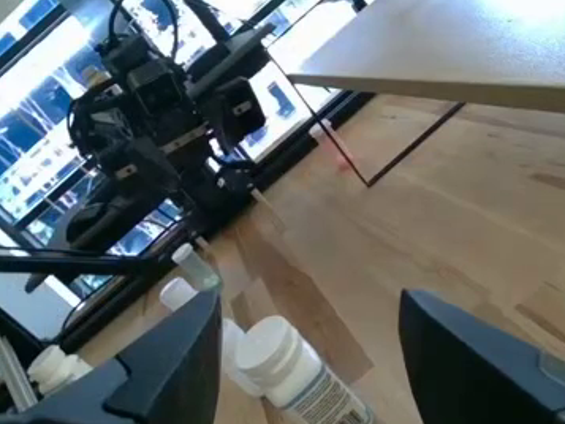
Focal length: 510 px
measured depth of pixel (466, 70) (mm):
229
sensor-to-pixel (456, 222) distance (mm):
409
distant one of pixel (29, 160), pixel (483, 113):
pixel (29, 160)
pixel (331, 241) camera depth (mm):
510
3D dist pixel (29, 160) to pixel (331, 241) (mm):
2778
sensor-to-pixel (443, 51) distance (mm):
265
